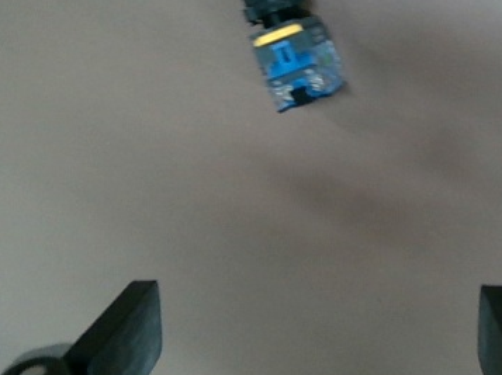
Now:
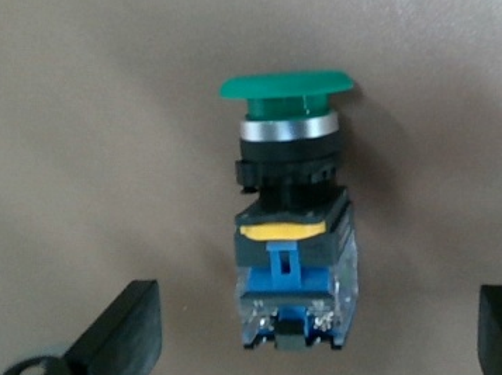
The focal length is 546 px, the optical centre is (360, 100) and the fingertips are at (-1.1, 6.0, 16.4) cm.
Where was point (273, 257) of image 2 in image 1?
[277, 53]
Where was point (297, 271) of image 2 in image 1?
[293, 58]
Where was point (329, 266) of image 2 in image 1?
[310, 49]
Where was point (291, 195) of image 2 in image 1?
[278, 18]
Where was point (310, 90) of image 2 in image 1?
out of view
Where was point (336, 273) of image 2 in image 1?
[316, 54]
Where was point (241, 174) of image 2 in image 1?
[247, 16]
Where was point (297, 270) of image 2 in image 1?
[293, 57]
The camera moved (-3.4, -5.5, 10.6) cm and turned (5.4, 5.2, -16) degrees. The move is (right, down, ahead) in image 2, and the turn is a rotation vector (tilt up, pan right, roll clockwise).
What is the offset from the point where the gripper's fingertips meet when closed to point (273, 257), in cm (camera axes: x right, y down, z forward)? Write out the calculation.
In image 1: (277, 53)
Lens distortion: small
With the camera's turn undone = (277, 53) rotated by (-5.4, -5.2, 16) degrees = (236, 75)
Disparity in y = 75 - 257 = -182 px
Pixels from centre = 75 - 100 = -25 px
Depth = (focal length * move down - pixels from centre * move ahead) / disparity = (546 * (-5.5) - (-25) * 10.6) / (-182) = (-3003 - (-265)) / (-182) = -2738 / (-182) = 15.0 cm
Right of the camera = (x - centre x) * depth / focal length = (273 - 360) * 15.0 / 546 = -2.4 cm
Down from the camera = (y - centre y) * depth / focal length = (257 - 100) * 15.0 / 546 = 4.3 cm
Offset = (right, down, depth) - fingertips = (-2.4, 4.3, 15.0) - (-1.1, 6.0, 16.4) = (-1.3, -1.7, -1.4) cm
If I closed now, would that point be between the fingertips? maybe
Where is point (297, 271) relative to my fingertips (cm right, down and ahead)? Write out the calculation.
In image 1: (293, 58)
Lens distortion: small
With the camera's turn undone = (293, 58) rotated by (-5.4, -5.2, 16) degrees = (250, 85)
Disparity in y = 85 - 271 = -186 px
Pixels from centre = 85 - 100 = -15 px
Depth = (focal length * move down - pixels from centre * move ahead) / disparity = (546 * (-5.5) - (-15) * 10.6) / (-186) = (-3003 - (-159)) / (-186) = -2844 / (-186) = 15.3 cm
Right of the camera = (x - centre x) * depth / focal length = (297 - 360) * 15.3 / 546 = -1.8 cm
Down from the camera = (y - centre y) * depth / focal length = (271 - 100) * 15.3 / 546 = 4.8 cm
Offset = (right, down, depth) - fingertips = (-1.8, 4.8, 15.3) - (-1.1, 6.0, 16.4) = (-0.7, -1.2, -1.1) cm
If I closed now, would that point be between the fingertips? maybe
